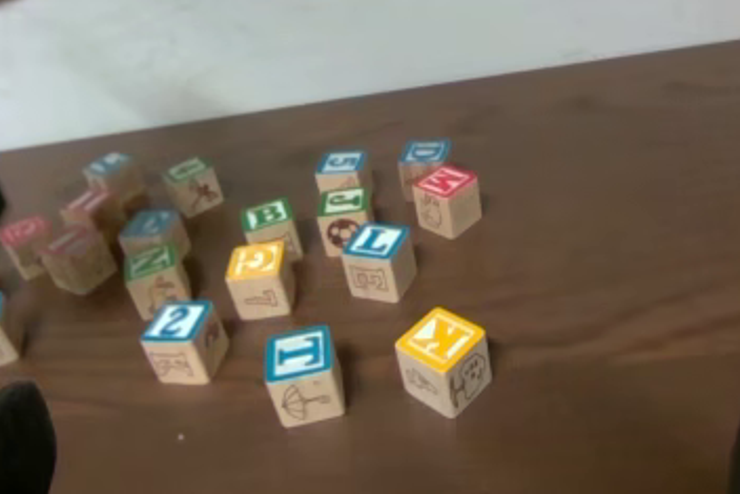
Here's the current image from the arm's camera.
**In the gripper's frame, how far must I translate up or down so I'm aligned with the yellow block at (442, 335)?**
down: 11.1 cm

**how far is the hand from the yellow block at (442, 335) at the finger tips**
~21.0 cm

